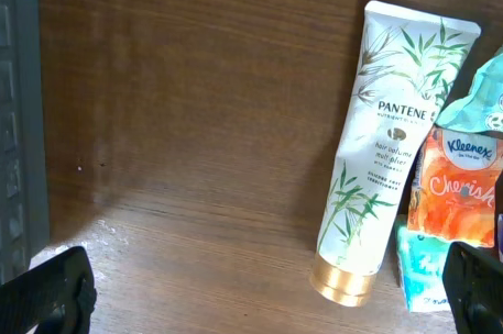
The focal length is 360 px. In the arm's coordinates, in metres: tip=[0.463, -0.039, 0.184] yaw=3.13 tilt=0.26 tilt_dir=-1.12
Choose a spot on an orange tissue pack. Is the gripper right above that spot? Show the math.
Orange tissue pack: pixel (461, 163)
Spot straight below the gripper: (298, 128)
Offset right in the image ≈ 0.111 m
Offset up in the image ≈ -0.013 m
Image right, in the arm's axes = (cos(yaw), sin(yaw)) = (cos(3.13), sin(3.13)) = (-1.000, 0.012)
Image up, in the arm's axes = (-sin(yaw), cos(yaw)) = (-0.012, -1.000)
Move = offset right * image right + offset up * image up = 0.111 * (-1.000, 0.012) + (-0.013) * (-0.012, -1.000) = (-0.111, 0.014) m
Goal = tip + move = (0.463, -0.039) + (-0.111, 0.014) = (0.352, -0.025) m
Length of the move = sqrt((-0.111)^2 + 0.014^2) = 0.112 m
Lined up (within 0.02 m)? 0.112 >= 0.02, so no
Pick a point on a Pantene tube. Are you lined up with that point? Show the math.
Pantene tube: pixel (417, 43)
Spot straight below the gripper: (298, 128)
Offset right in the image ≈ 0.077 m
Offset up in the image ≈ 0.065 m
Image right, in the arm's axes = (cos(yaw), sin(yaw)) = (cos(3.13), sin(3.13)) = (-1.000, 0.012)
Image up, in the arm's axes = (-sin(yaw), cos(yaw)) = (-0.012, -1.000)
Move = offset right * image right + offset up * image up = 0.077 * (-1.000, 0.012) + 0.065 * (-0.012, -1.000) = (-0.078, -0.064) m
Goal = tip + move = (0.463, -0.039) + (-0.078, -0.064) = (0.385, -0.103) m
Length of the move = sqrt((-0.078)^2 + (-0.064)^2) = 0.101 m
Lined up (within 0.02 m)? 0.101 >= 0.02, so no
